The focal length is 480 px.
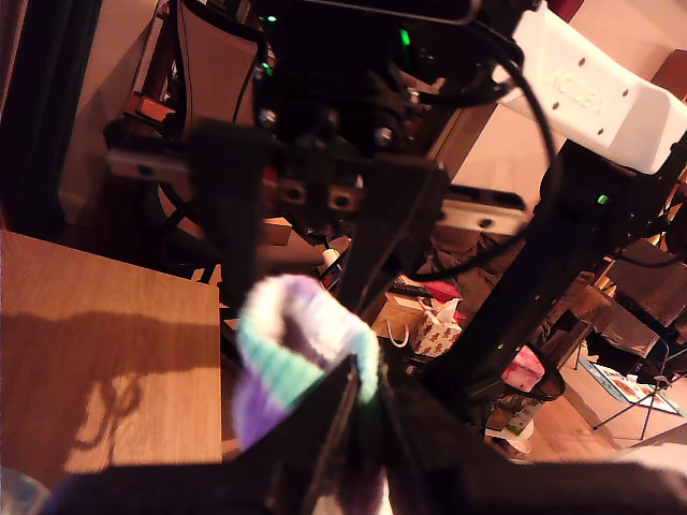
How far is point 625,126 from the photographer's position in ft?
1.16

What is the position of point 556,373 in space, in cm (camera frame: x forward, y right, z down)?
(193.7, 81.6, 43.9)

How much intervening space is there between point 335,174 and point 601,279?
3.24 metres

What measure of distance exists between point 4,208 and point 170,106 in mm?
643

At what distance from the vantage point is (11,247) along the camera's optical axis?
1.933ft

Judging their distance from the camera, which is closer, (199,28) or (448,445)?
(448,445)

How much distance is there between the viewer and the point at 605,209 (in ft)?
1.35

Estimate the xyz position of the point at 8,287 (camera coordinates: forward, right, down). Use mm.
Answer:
(535, -377, 26)

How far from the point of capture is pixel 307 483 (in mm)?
71

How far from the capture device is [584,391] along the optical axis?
3112mm

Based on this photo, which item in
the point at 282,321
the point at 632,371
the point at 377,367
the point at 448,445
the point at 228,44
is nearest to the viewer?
the point at 448,445

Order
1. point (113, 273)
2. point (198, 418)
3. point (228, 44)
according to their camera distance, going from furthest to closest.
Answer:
point (228, 44) → point (113, 273) → point (198, 418)

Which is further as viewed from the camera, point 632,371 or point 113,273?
point 632,371

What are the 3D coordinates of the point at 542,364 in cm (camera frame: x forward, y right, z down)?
(181.6, 71.4, 37.6)

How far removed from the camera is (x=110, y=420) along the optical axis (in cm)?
45.6

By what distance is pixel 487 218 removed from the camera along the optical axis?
20.2cm

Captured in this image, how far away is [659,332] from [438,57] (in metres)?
3.02

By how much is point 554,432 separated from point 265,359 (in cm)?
275.5

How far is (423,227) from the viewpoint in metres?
0.19

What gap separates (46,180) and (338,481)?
1.94 meters

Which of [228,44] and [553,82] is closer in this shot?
[553,82]

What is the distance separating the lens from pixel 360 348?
13.1 cm

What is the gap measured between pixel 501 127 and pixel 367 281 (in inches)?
124.73
